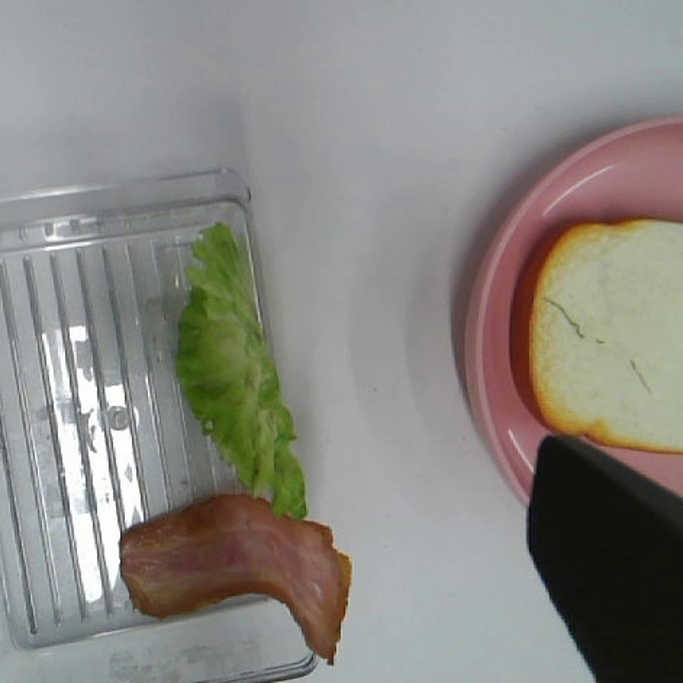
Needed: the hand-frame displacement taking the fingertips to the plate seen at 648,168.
7 inches to the right, 1 inch up, 9 inches forward
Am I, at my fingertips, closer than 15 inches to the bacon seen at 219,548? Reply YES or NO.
YES
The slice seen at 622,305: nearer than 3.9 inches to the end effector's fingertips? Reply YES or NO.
NO
